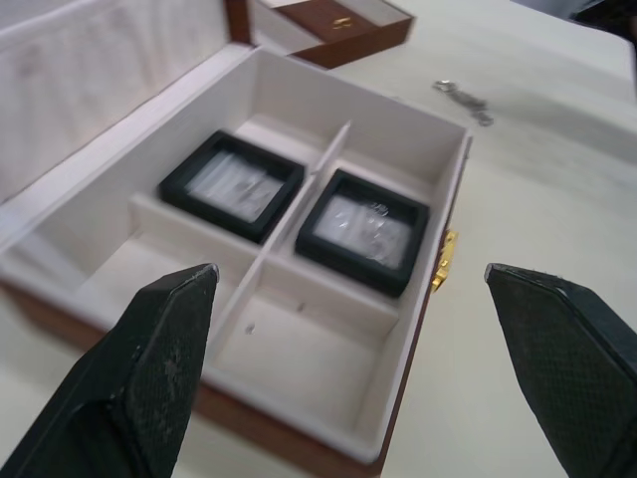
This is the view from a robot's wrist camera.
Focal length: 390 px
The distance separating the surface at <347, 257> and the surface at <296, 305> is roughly 0.039 metres.
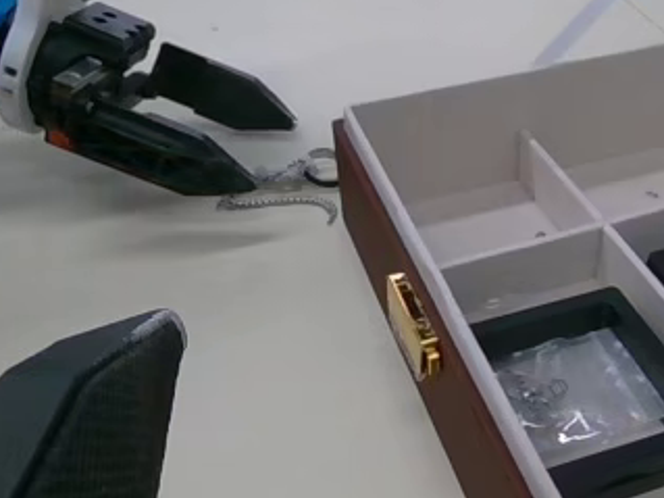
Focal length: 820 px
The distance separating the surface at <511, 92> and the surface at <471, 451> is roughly 0.166 metres.
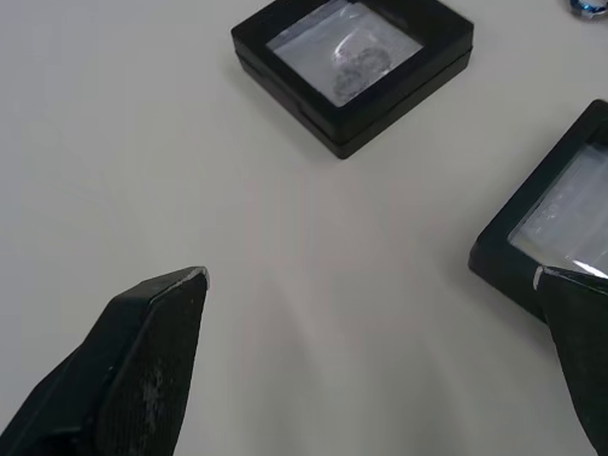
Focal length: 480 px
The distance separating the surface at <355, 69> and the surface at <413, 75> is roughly 0.026 metres.
